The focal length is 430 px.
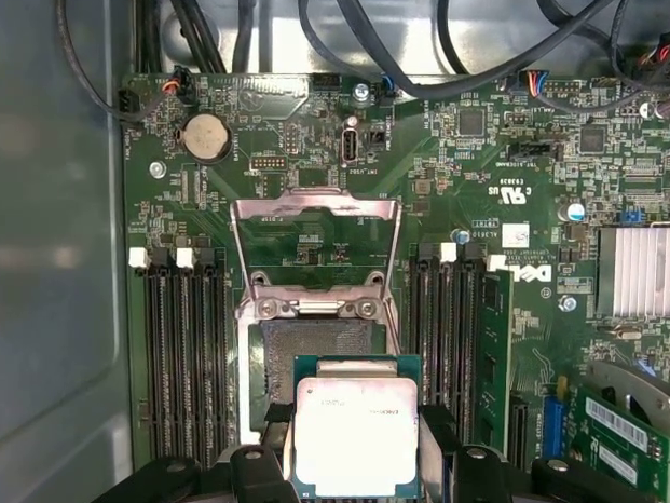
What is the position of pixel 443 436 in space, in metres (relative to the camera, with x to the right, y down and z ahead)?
(0.030, 0.052, 0.118)

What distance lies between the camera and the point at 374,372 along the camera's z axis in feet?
0.48

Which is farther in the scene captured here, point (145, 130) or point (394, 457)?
point (145, 130)

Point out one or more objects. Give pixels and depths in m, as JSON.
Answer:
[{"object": "green board", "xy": [506, 154], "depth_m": 0.204}, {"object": "socket", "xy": [316, 336], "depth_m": 0.201}]

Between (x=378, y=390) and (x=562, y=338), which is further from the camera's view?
(x=562, y=338)

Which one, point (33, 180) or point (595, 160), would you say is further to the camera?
point (595, 160)

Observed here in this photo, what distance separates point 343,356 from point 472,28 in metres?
0.17

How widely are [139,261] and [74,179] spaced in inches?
1.63

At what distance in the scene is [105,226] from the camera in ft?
0.62

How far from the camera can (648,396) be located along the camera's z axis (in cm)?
15.1

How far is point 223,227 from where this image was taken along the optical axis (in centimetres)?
20.3

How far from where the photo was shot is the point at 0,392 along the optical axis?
128 mm

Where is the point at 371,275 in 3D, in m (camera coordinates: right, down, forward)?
(0.018, 0.012, 0.205)

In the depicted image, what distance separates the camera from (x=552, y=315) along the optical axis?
209 mm

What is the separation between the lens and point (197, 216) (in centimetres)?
20.3

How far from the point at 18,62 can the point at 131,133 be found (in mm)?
64

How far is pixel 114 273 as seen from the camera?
197 mm

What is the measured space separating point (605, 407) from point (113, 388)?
213 mm
